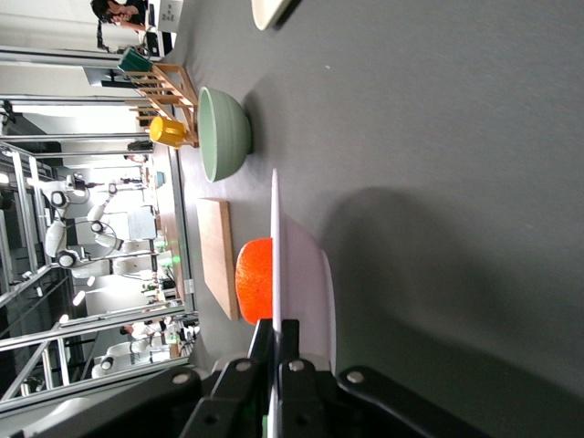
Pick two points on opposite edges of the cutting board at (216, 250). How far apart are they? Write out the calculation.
Real span ≈ 24.2 cm
Edge pixels: (211, 198), (222, 308)
Span in the image = √((222 - 211)² + (308 - 198)²) = 111 px
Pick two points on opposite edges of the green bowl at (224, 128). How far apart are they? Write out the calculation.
Real span ≈ 11.4 cm
Edge pixels: (224, 92), (224, 178)
Span in the image = 178 - 92 = 86 px
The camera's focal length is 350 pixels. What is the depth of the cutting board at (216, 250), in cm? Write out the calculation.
Depth = focal length × real span / span in the image = 350 × 24.2 / 111 = 76.3 cm
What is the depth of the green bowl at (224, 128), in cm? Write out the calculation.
Depth = focal length × real span / span in the image = 350 × 11.4 / 86 = 46.4 cm
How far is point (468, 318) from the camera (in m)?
0.182
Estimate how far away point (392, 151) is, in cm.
22.4
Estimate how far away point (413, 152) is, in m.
0.207
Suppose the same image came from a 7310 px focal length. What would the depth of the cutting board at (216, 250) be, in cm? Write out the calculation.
Depth = focal length × real span / span in the image = 7310 × 24.2 / 111 = 1593.7 cm
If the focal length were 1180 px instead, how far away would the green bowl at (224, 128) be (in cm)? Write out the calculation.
Depth = focal length × real span / span in the image = 1180 × 11.4 / 86 = 156.4 cm
